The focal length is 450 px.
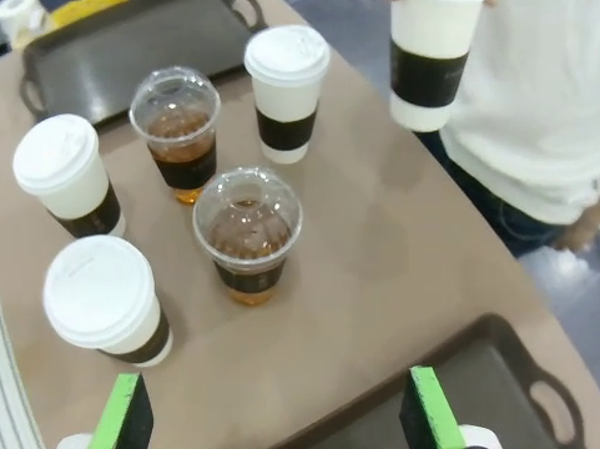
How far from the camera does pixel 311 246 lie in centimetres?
52.5

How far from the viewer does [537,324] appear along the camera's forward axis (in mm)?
492

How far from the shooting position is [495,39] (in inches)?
18.01

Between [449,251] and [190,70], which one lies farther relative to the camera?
[449,251]

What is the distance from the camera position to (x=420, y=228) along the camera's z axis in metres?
0.55

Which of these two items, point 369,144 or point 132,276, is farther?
point 369,144

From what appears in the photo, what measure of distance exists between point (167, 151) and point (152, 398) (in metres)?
0.25

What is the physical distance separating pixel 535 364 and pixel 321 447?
0.25 meters

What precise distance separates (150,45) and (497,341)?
26.52 inches

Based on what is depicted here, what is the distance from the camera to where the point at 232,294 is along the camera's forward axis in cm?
46.7

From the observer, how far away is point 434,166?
1.946 feet

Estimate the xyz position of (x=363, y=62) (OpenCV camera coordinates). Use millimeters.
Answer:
(297, -751, 2000)

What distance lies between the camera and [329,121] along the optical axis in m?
0.62

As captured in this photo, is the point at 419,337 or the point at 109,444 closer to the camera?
the point at 109,444

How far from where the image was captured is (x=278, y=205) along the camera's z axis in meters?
0.36

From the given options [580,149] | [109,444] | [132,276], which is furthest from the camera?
[580,149]

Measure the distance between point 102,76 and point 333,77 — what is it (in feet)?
1.19

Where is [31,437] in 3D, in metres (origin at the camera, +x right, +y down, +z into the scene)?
(-0.380, 0.296, 0.509)

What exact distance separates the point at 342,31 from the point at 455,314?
193.0 cm

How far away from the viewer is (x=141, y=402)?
11.9cm

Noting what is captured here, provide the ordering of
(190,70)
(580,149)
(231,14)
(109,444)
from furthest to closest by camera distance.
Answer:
(231,14) > (580,149) > (190,70) > (109,444)

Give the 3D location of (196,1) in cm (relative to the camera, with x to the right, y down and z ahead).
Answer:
(-18.7, -41.6, 75.5)

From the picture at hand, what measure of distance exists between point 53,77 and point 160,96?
391 mm
